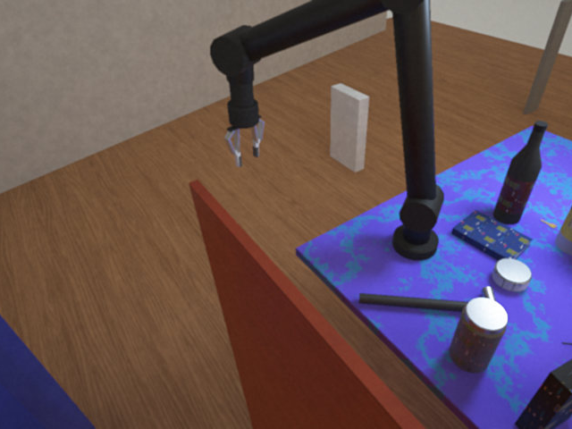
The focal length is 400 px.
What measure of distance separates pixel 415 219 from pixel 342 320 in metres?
1.063

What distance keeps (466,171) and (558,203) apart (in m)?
0.290

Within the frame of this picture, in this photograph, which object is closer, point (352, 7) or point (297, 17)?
point (352, 7)

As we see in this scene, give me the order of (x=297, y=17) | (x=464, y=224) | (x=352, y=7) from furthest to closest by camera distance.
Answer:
(x=464, y=224)
(x=297, y=17)
(x=352, y=7)

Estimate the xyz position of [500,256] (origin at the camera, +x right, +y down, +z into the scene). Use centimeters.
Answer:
(55.5, 10.8, 100.7)

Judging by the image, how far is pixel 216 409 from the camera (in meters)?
1.625

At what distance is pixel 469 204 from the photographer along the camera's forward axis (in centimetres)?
120.3

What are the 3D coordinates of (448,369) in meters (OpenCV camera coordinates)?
(0.333, 0.318, 0.802)

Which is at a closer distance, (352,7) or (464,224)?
(352,7)

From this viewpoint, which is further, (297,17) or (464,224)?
(464,224)

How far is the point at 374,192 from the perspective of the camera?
8.755ft

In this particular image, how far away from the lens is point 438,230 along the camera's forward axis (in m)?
1.123

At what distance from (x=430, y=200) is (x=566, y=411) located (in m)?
0.486

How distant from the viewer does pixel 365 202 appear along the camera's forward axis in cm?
259.2

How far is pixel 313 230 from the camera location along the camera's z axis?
2416 millimetres

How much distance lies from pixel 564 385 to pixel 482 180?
0.841 metres

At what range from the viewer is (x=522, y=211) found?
1.094 meters

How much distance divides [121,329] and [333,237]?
1325 mm

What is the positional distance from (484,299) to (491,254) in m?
0.327

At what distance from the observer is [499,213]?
112.3 cm

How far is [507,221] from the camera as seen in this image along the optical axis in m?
1.116

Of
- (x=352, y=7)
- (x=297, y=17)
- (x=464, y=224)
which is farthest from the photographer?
(x=464, y=224)

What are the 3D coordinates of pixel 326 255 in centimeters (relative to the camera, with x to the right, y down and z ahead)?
(11.1, 11.0, 107.5)
